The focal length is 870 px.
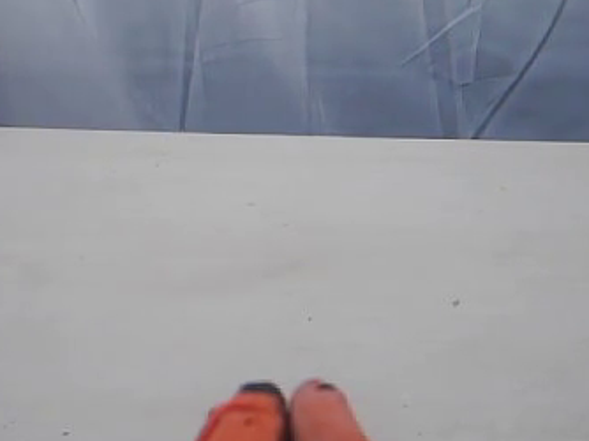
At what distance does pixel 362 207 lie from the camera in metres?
0.588

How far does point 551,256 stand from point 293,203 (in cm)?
17.1

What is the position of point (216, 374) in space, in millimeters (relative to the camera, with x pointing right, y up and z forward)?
(-39, -77, 432)

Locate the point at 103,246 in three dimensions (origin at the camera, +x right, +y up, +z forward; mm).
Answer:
(-119, -16, 539)

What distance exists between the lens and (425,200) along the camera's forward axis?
0.599 metres

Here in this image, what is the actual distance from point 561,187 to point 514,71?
0.207 m

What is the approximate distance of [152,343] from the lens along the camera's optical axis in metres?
0.453

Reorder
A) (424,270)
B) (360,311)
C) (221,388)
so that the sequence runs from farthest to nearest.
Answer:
(424,270)
(360,311)
(221,388)

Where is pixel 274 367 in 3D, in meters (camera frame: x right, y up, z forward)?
(-0.010, -0.074, 0.437)

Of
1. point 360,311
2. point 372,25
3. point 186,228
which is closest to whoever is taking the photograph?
point 360,311

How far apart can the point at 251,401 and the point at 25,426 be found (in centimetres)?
32.1

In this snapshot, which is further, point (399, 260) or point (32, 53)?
point (32, 53)

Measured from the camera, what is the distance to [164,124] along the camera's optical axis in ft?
2.699

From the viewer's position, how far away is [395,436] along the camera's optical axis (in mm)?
396

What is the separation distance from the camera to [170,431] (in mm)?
397

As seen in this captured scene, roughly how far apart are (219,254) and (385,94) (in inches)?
13.27

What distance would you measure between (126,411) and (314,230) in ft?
0.648

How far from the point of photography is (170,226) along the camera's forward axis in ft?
1.845

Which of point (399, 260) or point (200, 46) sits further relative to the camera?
point (200, 46)

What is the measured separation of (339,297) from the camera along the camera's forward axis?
493 mm

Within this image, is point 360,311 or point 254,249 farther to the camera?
point 254,249

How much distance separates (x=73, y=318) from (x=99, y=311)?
0.57 inches

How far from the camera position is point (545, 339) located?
1.513 feet
